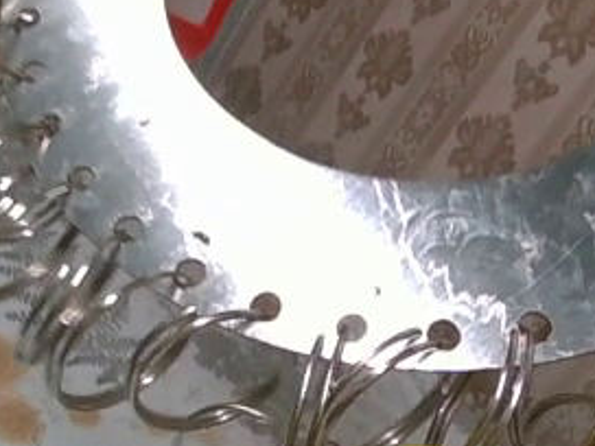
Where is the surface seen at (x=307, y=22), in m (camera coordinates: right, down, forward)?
(0.011, -0.212, 0.895)

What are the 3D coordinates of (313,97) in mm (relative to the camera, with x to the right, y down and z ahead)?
(18, -131, 882)

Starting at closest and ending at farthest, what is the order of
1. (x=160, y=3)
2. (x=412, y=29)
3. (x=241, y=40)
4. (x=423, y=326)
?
1. (x=423, y=326)
2. (x=160, y=3)
3. (x=412, y=29)
4. (x=241, y=40)

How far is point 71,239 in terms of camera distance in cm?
12.3

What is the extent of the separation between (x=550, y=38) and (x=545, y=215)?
643 mm

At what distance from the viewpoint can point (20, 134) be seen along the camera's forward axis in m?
0.13

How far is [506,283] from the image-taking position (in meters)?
0.11

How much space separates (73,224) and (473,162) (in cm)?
66.1

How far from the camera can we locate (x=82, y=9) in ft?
0.45

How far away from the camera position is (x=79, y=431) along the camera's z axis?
1.492 ft

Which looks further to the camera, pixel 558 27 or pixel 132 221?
pixel 558 27

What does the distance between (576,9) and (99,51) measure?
0.64 meters

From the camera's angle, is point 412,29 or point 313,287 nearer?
point 313,287

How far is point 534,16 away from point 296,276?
0.67m

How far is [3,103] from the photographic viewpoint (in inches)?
5.16

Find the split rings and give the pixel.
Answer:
(47, 274)

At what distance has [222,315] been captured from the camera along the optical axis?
11.1 centimetres

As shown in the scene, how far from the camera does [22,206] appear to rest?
125 millimetres
